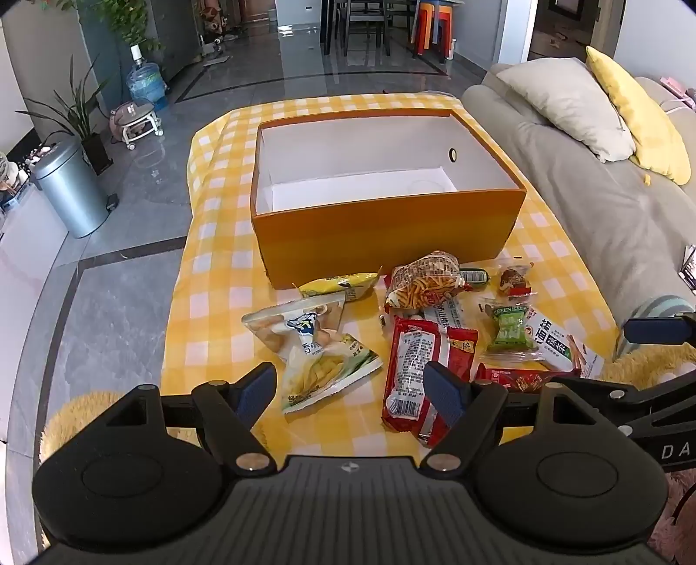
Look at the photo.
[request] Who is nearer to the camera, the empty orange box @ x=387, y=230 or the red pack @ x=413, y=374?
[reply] The red pack, I think.
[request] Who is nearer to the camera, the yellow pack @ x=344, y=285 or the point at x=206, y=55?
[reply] The yellow pack @ x=344, y=285, I think.
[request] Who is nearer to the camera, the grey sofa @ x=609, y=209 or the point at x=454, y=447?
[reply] The point at x=454, y=447, I think.
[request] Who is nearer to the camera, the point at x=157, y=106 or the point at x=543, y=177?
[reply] The point at x=543, y=177, I think.
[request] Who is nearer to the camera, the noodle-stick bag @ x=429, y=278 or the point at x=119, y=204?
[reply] The noodle-stick bag @ x=429, y=278, I think.
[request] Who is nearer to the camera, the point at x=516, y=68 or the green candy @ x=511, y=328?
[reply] The green candy @ x=511, y=328, I think.
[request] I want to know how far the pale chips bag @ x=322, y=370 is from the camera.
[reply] Its depth is about 0.283 metres.
